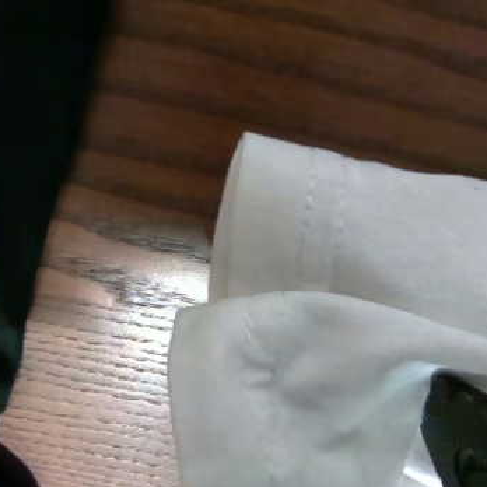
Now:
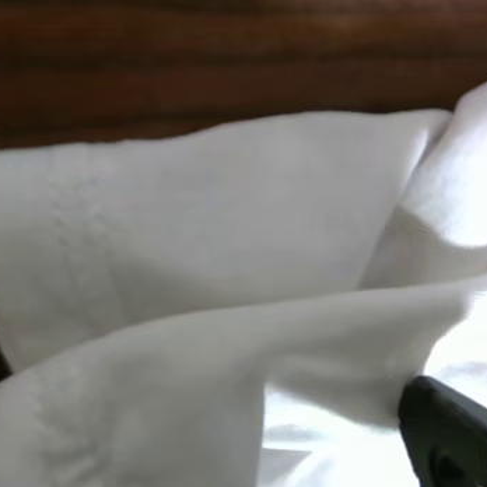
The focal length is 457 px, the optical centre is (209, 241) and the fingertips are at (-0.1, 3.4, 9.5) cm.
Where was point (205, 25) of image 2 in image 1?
[473, 90]
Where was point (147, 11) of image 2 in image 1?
[427, 65]
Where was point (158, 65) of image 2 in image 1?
[418, 110]
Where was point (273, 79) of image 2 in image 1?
out of view
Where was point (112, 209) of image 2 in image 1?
[354, 211]
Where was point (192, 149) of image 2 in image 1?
[429, 186]
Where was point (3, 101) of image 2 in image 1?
[282, 101]
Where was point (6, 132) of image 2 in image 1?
[273, 125]
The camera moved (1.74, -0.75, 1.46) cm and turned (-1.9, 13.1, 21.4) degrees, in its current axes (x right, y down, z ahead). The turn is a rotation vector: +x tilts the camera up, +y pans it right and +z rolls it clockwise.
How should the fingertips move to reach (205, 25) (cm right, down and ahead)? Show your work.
Match in image 1: (473, 90)
Lens distortion: small
With the camera's turn undone = (473, 90) rotated by (1.9, -13.1, -21.4) degrees = (285, 24)
Parallax in x = 285 - 205 = 80 px
Pixels from centre = 285 - 209 = 76 px
Depth = (focal length * move right - pixels from centre * move ahead) / parallax = (457 * 1.74 - 76 * 1.46) / 80 = (795.18 - 110.96) / 80 = 684.22 / 80 = 8.6 cm
Right of the camera = (x - centre x) * depth / focal length = (205 - 209) * 8.6 / 457 = -0.1 cm
Down from the camera = (y - centre y) * depth / focal length = (25 - 241) * 8.6 / 457 = -4.1 cm
Offset = (right, down, depth) - fingertips = (-0.1, -4.1, 8.6) - (-0.1, 3.4, 9.5) = (0.0, -7.5, -0.9) cm
Between the fingers? no
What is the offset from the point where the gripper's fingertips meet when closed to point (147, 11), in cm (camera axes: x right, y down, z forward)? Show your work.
Match in image 1: (427, 65)
Lens distortion: small
With the camera's turn undone = (427, 65) rotated by (1.9, -13.1, -21.4) degrees = (238, 13)
Parallax in x = 238 - 147 = 91 px
Pixels from centre = 238 - 209 = 29 px
Depth = (focal length * move right - pixels from centre * move ahead) / parallax = (457 * 1.74 - 29 * 1.46) / 91 = (795.18 - 42.34) / 91 = 752.84 / 91 = 8.3 cm
Right of the camera = (x - centre x) * depth / focal length = (147 - 209) * 8.3 / 457 = -1.1 cm
Down from the camera = (y - centre y) * depth / focal length = (11 - 241) * 8.3 / 457 = -4.2 cm
Offset = (right, down, depth) - fingertips = (-1.1, -4.2, 8.3) - (-0.1, 3.4, 9.5) = (-1.0, -7.6, -1.2) cm
Between the fingers? no
